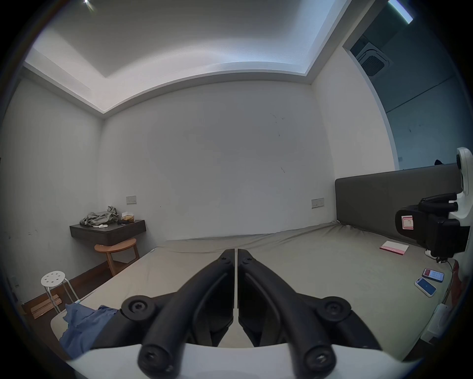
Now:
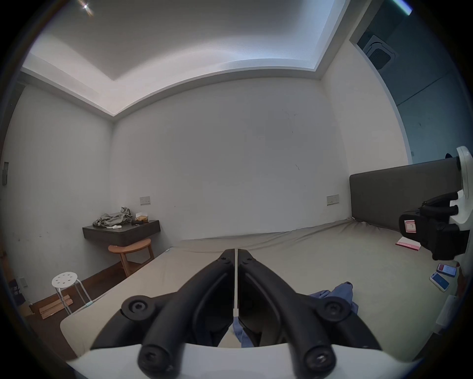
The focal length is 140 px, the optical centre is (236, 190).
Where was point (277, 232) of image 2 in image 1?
[261, 234]
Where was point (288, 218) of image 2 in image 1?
[272, 220]
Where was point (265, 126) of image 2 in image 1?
[252, 129]
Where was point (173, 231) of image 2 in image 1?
[159, 231]
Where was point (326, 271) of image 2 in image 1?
[307, 273]
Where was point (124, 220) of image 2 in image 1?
[110, 219]
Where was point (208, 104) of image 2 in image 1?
[197, 105]
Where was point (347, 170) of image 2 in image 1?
[333, 175]
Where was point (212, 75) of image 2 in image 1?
[203, 76]
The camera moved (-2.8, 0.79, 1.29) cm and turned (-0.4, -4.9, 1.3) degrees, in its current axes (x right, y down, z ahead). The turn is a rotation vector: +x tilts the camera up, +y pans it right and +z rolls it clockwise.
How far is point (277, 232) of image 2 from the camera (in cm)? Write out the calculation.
Same point in image 1: (261, 234)
Lens distortion: small
Without the rotation = (261, 234) rotated by (0.4, 4.9, -1.3) degrees = (275, 233)
Shift in x = 275 - 277 = -2 px, too small to triangulate
Depth by eye: about 133.9 cm
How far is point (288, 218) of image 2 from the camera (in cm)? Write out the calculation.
Same point in image 1: (272, 220)
Lens distortion: small
Without the rotation = (272, 220) rotated by (0.4, 4.9, -1.3) degrees = (286, 219)
Shift in x = 286 - 288 = -2 px, too small to triangulate
Depth by eye: about 135.7 cm
